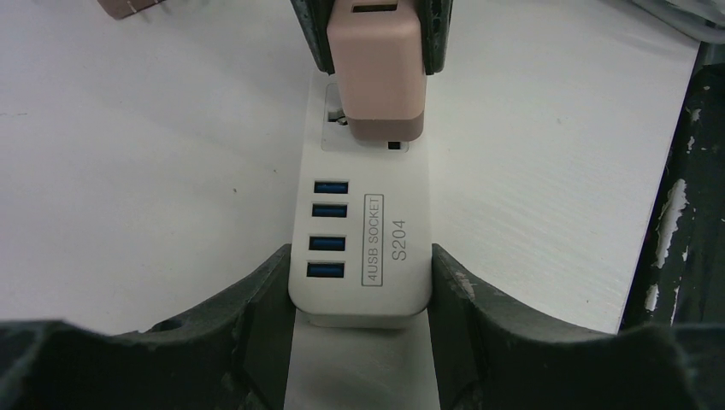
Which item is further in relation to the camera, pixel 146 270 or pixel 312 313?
pixel 146 270

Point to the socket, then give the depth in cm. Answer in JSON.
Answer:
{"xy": [362, 248], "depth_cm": 12.6}

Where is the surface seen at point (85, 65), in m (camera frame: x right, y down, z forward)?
(-0.159, -0.079, 0.205)

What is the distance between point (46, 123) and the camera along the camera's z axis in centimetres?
19.0

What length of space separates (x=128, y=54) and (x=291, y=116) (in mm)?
107

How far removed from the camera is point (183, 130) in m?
0.187

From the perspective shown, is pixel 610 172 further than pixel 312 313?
Yes

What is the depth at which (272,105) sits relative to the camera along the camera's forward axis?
0.629 ft

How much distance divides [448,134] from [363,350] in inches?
4.26

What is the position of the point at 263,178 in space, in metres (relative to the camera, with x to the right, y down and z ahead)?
(-0.050, -0.013, 0.175)

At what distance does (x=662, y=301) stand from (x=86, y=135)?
276 mm

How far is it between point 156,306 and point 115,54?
0.492 feet

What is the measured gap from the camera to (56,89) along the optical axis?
7.82 inches

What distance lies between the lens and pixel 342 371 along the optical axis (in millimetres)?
142

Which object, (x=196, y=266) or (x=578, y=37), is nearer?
(x=196, y=266)

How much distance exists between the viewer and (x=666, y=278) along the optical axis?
0.501ft

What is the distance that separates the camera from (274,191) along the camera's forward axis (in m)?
0.172

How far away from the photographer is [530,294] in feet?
0.499
